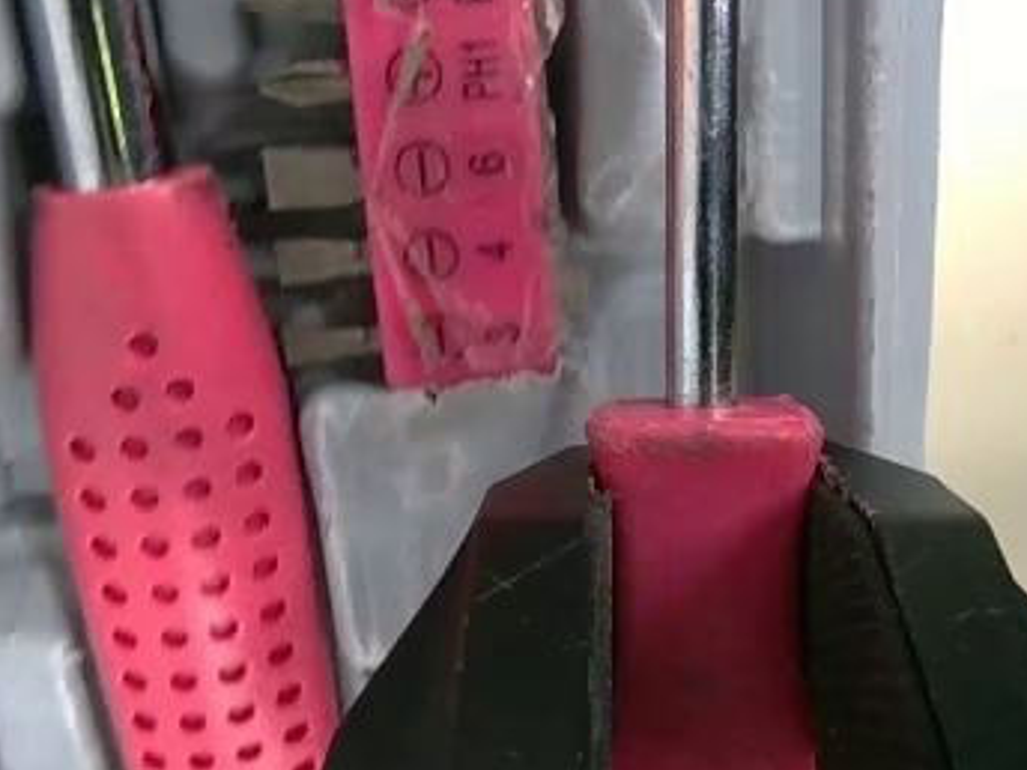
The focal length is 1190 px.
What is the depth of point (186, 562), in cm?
10.6
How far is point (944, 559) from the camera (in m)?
0.073
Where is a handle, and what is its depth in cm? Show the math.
Pixel: (159, 371)
Edge pixels: (97, 656), (324, 618)
Size in pixels = sqrt((324 - 97)^2 + (656 - 618)^2) = 230 px
Real size: about 2.1 cm
Depth = focal length * real size / size in pixels = 1190 * 2.1 / 230 = 10.9 cm
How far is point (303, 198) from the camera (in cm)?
10.6
